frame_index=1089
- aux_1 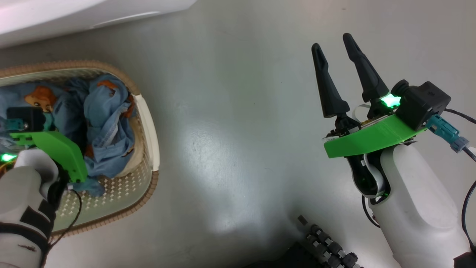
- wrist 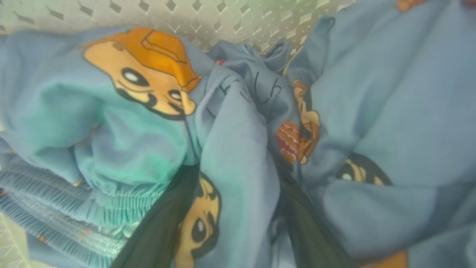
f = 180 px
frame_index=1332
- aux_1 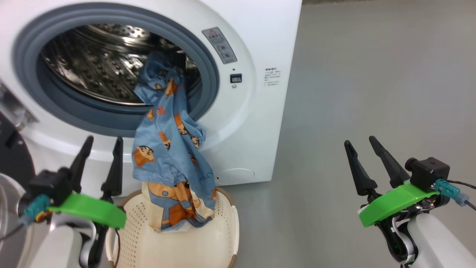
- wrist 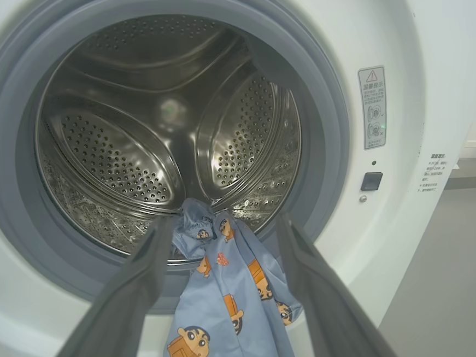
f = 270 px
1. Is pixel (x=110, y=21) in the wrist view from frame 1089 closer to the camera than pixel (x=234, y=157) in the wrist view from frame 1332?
Yes.
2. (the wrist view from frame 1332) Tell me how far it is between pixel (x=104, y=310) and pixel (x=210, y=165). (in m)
0.579
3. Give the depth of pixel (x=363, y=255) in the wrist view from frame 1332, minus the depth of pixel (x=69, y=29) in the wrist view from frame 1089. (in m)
0.236
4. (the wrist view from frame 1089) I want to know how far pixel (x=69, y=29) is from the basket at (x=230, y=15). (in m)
0.101
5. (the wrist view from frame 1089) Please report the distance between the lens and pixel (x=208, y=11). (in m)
0.117
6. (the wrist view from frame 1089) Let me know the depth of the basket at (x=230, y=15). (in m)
0.123
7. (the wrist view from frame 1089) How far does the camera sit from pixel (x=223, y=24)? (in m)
0.130
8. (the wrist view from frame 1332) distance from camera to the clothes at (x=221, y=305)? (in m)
0.295
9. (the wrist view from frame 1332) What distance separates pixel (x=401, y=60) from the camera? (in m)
0.249
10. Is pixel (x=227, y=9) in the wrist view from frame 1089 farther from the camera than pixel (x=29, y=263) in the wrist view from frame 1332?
No.
